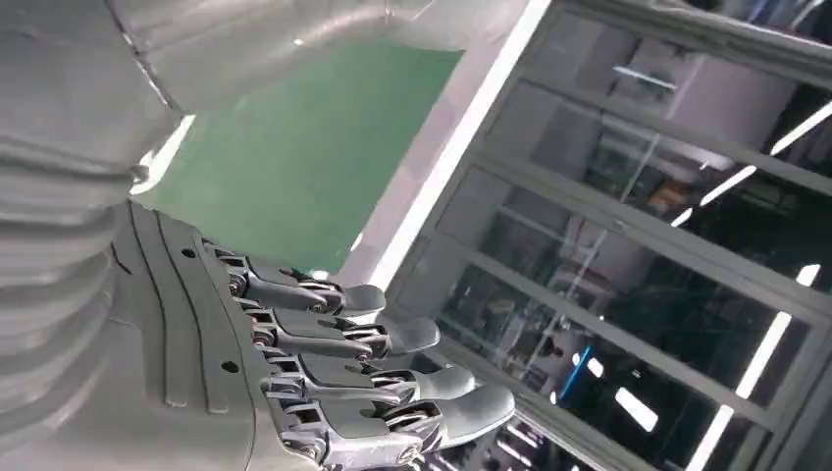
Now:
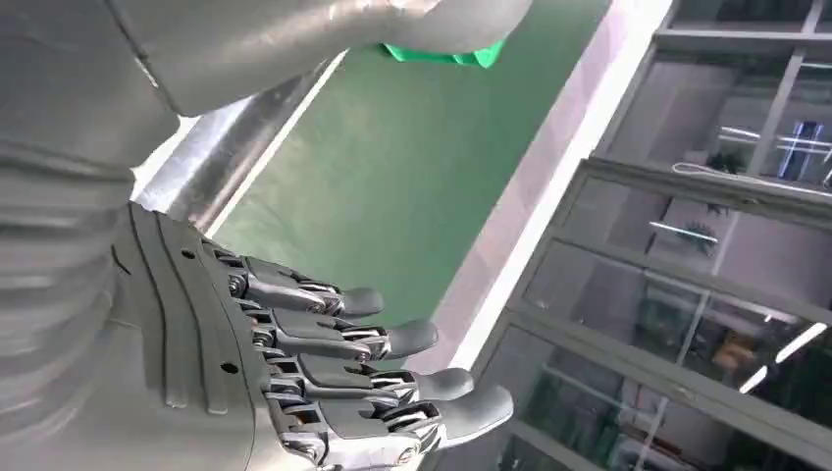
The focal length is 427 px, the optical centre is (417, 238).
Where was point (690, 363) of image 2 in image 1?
[630, 202]
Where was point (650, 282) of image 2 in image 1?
[605, 130]
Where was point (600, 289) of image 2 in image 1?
[560, 135]
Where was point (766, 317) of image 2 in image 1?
[702, 165]
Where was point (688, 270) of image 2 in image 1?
[644, 116]
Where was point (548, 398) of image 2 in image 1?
[500, 238]
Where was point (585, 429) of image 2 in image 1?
[530, 261]
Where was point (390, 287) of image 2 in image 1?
[382, 100]
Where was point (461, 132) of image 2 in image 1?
out of view
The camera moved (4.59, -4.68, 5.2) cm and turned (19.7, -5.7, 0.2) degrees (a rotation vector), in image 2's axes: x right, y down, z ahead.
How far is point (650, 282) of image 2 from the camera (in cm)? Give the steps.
Same point in image 1: (605, 130)
Lens distortion: small
Without the rotation = (605, 130) rotated by (-19.7, 5.7, -0.2) degrees = (652, 277)
Parallax in y = 277 - 282 = -5 px, too small to triangulate
Estimated depth ≈ 241.6 cm
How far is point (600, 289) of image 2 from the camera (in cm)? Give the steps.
Same point in image 1: (560, 135)
Lens distortion: small
Without the rotation = (560, 135) rotated by (-19.7, 5.7, -0.2) degrees = (605, 282)
Parallax in y = 282 - 289 = -7 px, too small to triangulate
Estimated depth ≈ 250.9 cm
